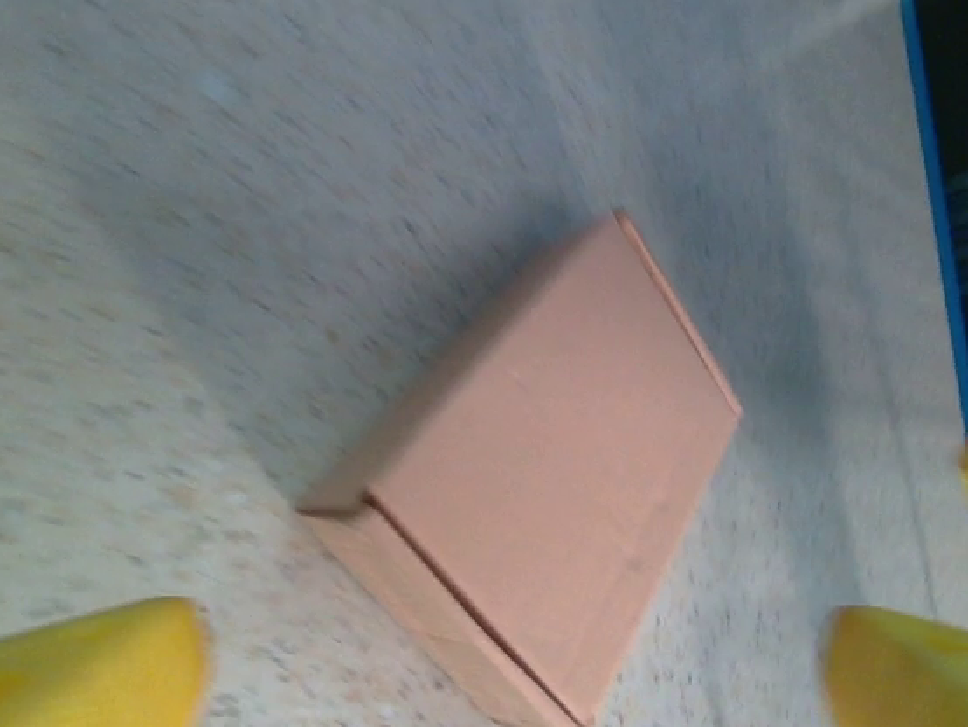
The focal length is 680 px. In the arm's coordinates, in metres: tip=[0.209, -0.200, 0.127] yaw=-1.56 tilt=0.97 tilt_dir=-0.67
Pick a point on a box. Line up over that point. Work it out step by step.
Box: pixel (512, 509)
Spot straight below the gripper: (215, 594)
Error right in the image ≈ 0.065 m
Error up in the image ≈ 0.023 m
Image right, in the arm's axes = (cos(yaw), sin(yaw)) = (cos(-1.56), sin(-1.56)) = (0.011, -1.000)
Image up, in the arm's axes = (-sin(yaw), cos(yaw)) = (1.000, 0.011)
Move = error right · image right + error up · image up = 0.065 · (0.011, -1.000) + 0.023 · (1.000, 0.011) = (0.024, -0.065) m
Target = tip + move = (0.209, -0.200) + (0.024, -0.065) = (0.233, -0.265) m
Length of the move = √(0.024² + (-0.065)²) = 0.069 m
Lined up before moving (within 0.02 m)? 0.069 ≥ 0.02, so no
